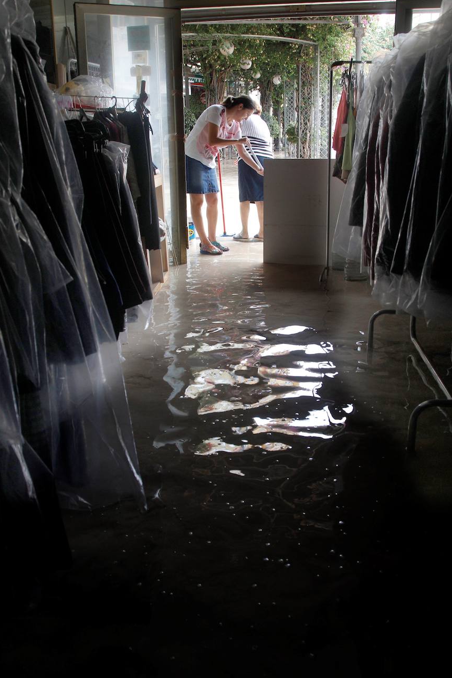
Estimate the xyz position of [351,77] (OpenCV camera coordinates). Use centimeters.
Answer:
(79, -165, 394)

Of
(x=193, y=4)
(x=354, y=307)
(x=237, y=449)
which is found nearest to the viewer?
(x=237, y=449)

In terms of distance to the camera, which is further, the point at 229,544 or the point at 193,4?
the point at 193,4

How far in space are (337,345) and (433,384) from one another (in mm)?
631

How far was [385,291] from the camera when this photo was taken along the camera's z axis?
2.25 meters

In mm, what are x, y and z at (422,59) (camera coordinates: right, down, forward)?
(637, -904, 2018)

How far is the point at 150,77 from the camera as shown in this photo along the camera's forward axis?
184 inches

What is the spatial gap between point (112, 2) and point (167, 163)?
3.84 feet

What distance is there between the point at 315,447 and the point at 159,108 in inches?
136

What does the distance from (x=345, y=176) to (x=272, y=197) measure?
961 mm

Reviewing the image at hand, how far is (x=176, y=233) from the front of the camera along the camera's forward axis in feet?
16.9

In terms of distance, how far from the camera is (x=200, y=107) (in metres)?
13.5

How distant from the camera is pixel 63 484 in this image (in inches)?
70.9

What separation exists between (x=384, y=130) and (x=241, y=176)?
355 centimetres

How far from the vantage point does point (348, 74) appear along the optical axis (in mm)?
3989

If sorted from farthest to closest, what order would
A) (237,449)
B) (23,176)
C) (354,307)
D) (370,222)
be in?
(354,307), (370,222), (237,449), (23,176)

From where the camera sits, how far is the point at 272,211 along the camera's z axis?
496 cm

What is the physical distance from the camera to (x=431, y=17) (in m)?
4.51

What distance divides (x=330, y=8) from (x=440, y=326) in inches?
117

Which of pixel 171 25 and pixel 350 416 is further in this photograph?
pixel 171 25

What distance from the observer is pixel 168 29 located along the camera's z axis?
15.5 feet

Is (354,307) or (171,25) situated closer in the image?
(354,307)

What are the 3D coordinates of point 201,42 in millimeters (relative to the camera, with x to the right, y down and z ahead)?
(-392, -4822, 10173)
